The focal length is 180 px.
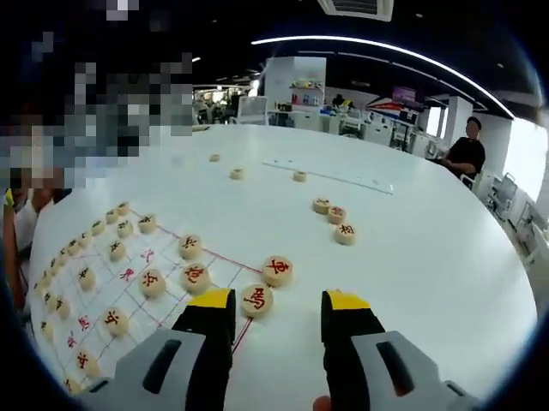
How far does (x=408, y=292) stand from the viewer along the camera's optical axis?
0.133 metres

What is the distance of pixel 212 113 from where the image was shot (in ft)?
13.756

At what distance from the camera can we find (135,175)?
1.184ft

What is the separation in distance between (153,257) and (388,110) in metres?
5.691

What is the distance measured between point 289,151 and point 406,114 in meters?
2.912

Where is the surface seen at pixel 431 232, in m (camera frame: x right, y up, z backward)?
(0.246, -0.039, -0.209)

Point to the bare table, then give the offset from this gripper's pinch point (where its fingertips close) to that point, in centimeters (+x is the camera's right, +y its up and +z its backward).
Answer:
[429, 257], offset (18.8, -1.0, -4.1)

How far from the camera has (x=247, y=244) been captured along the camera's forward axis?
194mm

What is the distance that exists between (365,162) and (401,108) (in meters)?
2.851

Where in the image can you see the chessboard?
[101,295]

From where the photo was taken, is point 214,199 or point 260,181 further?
point 260,181

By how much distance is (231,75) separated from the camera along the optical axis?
4.037 m

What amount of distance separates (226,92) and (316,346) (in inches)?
220.35

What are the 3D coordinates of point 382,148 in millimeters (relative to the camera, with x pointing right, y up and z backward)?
(466, 264, -680)

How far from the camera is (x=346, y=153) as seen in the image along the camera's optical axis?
0.526 m

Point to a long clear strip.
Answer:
(330, 176)

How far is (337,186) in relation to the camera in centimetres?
32.5

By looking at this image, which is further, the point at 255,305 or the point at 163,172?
the point at 163,172

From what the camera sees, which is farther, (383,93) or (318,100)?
(383,93)

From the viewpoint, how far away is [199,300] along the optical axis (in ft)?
0.275
